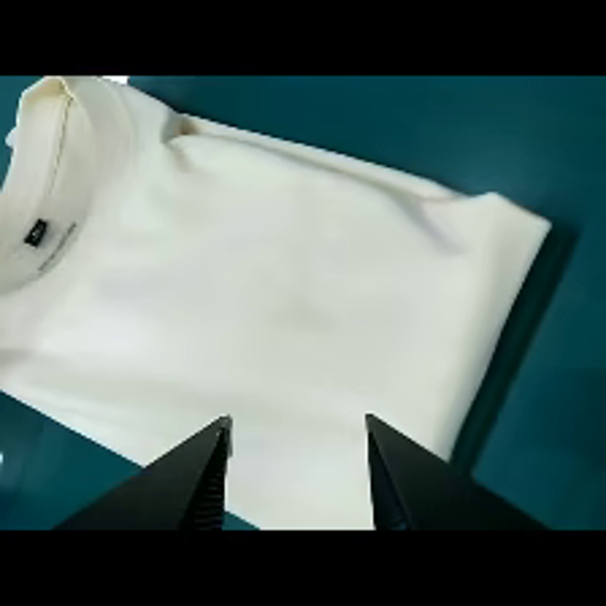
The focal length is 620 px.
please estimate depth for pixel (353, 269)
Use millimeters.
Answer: ~299 mm
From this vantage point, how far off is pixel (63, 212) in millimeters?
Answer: ~393 mm
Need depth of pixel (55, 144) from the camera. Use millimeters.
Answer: ~391 mm
